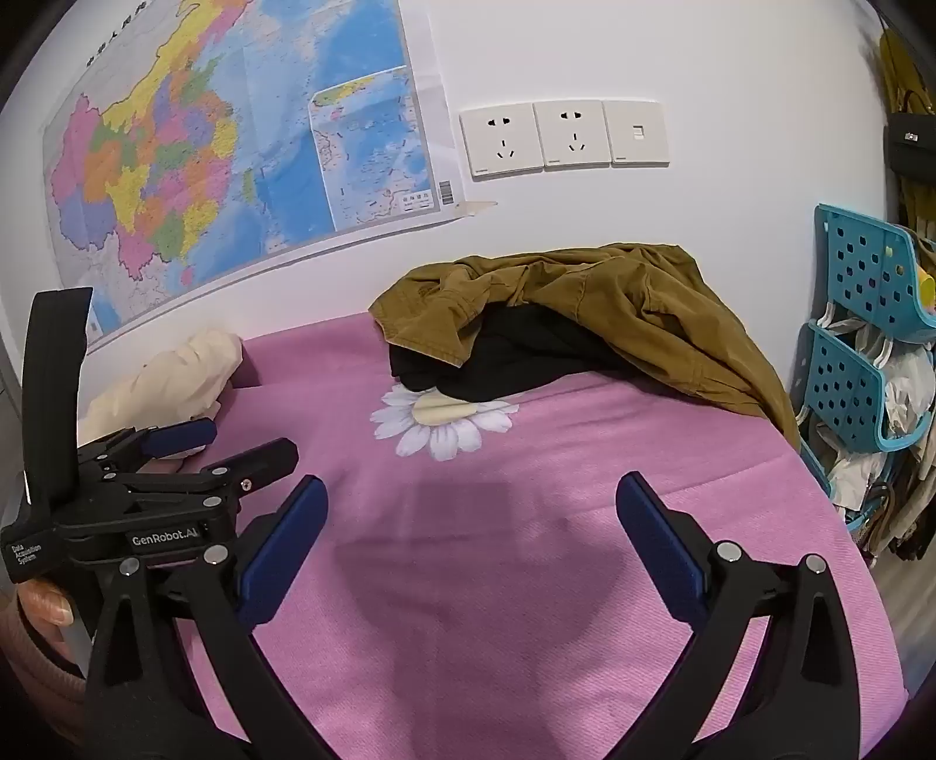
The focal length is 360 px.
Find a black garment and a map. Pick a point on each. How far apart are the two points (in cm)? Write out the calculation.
Black garment: pixel (527, 346), depth ≈ 32.5 cm
Map: pixel (229, 135), depth ≈ 32.1 cm
Difference across the image ≈ 48.2 cm
Depth difference = 32.5 - 32.1 = 0.4 cm
Distance = sqrt(difference across the image^2 + depth difference^2) = sqrt(48.2^2 + 0.4^2) = 48.2 cm
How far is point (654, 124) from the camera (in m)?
0.31
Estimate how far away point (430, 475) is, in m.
0.26
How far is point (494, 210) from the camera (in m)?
0.40
